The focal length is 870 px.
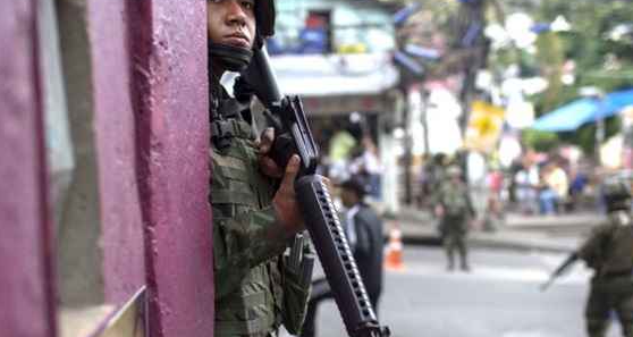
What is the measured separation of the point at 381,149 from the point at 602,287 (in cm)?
1738

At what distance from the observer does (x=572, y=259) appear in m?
7.15

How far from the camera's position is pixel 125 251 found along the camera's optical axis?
4.32ft

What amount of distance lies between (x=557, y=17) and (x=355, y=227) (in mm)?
17900

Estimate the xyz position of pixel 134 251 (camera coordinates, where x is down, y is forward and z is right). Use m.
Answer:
(0.13, 1.38, -0.29)

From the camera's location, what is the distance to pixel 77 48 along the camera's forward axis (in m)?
1.12

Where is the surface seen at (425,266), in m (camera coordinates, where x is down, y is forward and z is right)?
(1.55, 13.93, 1.74)

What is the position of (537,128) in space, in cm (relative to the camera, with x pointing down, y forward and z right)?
(-118, 2598, 658)

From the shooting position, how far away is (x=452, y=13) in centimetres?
2011

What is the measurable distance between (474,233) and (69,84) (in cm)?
1790

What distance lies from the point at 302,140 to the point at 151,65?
62cm

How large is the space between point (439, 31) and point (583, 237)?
6.17 metres

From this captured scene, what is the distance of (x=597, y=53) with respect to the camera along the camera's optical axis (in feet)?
93.3

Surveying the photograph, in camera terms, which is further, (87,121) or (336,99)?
(336,99)

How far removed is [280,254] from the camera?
211 centimetres

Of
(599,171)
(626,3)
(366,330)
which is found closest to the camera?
(366,330)

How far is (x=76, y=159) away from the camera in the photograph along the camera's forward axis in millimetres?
1106

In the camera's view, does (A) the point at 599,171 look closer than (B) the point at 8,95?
No

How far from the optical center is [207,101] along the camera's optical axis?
6.37 feet

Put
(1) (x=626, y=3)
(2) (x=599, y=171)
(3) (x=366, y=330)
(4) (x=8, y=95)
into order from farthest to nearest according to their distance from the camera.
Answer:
(2) (x=599, y=171)
(1) (x=626, y=3)
(3) (x=366, y=330)
(4) (x=8, y=95)

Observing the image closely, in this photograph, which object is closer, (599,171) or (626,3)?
(626,3)

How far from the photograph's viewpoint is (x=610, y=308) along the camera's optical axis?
6879 millimetres

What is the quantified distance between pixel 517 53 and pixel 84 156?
99.5ft
